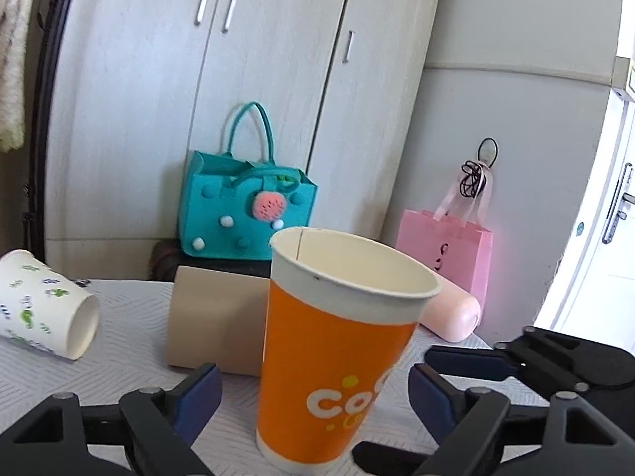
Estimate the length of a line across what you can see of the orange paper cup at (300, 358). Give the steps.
Physical span: about 13.7 cm
Edges: (256, 434), (369, 240)
Apparent span = sqrt((369 - 256)^2 + (434 - 240)^2) = 225 px
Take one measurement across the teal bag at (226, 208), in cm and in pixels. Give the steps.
Physical span: about 28.8 cm
Edges: (182, 249), (276, 164)
Apparent span = sqrt((276 - 182)^2 + (249 - 164)^2) = 127 px
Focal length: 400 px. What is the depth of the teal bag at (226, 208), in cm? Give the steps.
Distance from the camera = focal length * physical span / apparent span = 400 * 28.8 / 127 = 90.7 cm
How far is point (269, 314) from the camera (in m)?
0.200
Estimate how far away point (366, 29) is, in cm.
99.5
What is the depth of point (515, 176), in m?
0.905
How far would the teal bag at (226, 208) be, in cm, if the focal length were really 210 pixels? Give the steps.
Distance from the camera = focal length * physical span / apparent span = 210 * 28.8 / 127 = 47.6 cm
